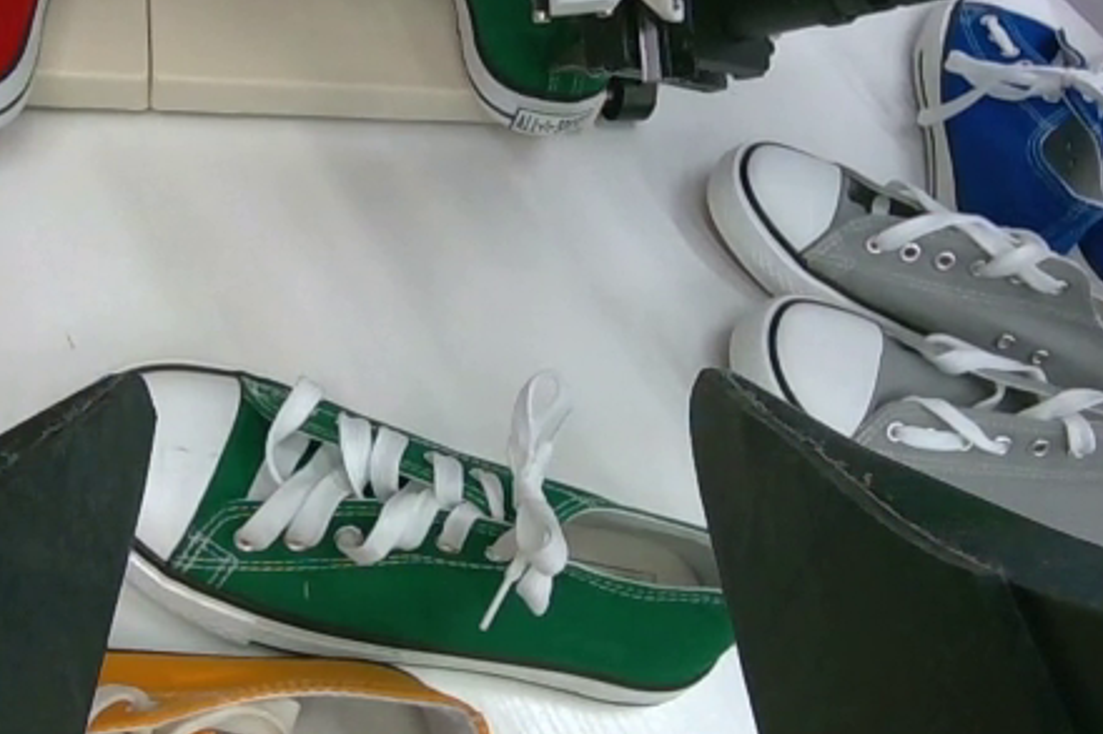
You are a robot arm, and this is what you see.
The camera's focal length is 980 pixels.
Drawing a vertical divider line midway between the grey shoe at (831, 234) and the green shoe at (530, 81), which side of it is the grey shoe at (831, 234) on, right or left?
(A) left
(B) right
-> (B) right
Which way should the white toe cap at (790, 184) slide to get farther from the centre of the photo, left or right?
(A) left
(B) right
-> (B) right
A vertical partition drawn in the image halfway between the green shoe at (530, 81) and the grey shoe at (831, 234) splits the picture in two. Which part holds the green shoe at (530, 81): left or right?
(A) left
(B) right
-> (A) left
